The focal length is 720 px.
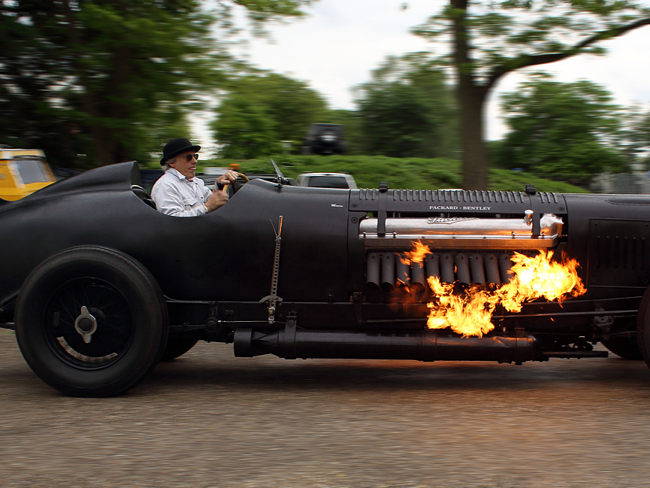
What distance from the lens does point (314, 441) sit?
3.43 metres

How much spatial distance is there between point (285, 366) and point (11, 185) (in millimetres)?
9564

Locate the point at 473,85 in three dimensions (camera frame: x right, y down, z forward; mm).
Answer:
(2478, -2639, 11923)

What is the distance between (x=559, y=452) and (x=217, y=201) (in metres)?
2.51

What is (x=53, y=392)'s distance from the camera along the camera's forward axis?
14.5ft

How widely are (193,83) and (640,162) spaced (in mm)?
23769

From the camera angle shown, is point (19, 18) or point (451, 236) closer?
point (451, 236)

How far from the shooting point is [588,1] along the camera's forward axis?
1115cm

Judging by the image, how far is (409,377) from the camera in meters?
4.85

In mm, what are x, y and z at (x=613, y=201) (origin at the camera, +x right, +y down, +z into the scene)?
(1790, -261, 4406)

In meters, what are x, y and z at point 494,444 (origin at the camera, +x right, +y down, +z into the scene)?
(0.79, 0.94, 3.33)

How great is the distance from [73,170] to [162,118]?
361 cm

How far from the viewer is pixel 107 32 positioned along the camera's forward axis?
11828mm

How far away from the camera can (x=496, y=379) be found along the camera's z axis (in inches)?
187

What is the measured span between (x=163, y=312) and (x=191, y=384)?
69 centimetres

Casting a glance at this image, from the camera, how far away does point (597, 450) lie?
3229mm

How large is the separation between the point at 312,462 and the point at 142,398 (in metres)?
1.52

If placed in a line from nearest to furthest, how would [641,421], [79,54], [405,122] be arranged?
[641,421] < [79,54] < [405,122]

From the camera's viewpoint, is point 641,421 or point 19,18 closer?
point 641,421

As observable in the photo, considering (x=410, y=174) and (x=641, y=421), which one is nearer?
(x=641, y=421)

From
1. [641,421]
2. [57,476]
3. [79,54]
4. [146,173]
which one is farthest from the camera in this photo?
[146,173]

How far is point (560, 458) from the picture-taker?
3137mm

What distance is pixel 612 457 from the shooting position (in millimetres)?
3140
